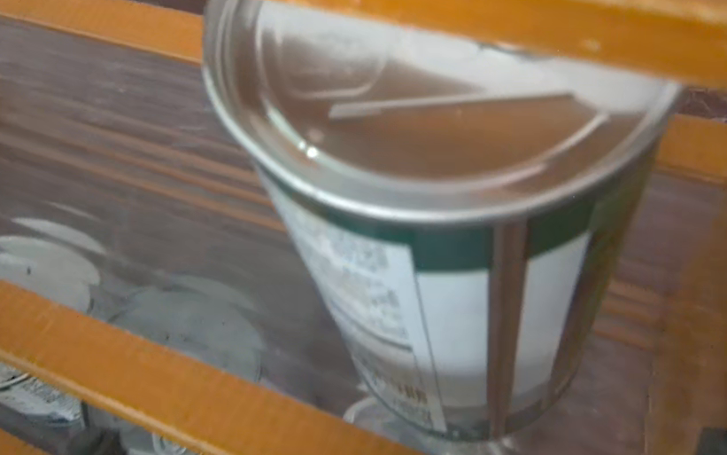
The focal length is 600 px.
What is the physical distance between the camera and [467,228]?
0.244 ft

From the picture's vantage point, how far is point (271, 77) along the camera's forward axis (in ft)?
0.29

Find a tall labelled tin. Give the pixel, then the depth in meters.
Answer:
(452, 239), 0.077 meters

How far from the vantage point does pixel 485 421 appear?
0.15 metres

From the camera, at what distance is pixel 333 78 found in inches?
3.42

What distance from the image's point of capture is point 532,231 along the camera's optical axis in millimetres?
77

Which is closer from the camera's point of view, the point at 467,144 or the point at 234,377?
the point at 467,144

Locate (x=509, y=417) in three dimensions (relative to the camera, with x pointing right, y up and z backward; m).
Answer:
(0.037, -0.043, -0.158)

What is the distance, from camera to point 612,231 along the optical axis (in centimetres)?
9.0

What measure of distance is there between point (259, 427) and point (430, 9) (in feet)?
0.47

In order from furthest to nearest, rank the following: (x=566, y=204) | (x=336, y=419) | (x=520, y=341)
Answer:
(x=336, y=419), (x=520, y=341), (x=566, y=204)

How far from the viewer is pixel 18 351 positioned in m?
0.20

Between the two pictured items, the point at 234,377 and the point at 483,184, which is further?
the point at 234,377

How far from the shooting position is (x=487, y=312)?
0.10 metres

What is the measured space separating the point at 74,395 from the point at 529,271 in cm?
16.3

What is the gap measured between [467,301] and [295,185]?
0.03 meters

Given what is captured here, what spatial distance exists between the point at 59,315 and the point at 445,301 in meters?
0.16

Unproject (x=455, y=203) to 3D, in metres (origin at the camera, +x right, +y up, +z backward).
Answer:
(0.011, 0.003, -0.073)
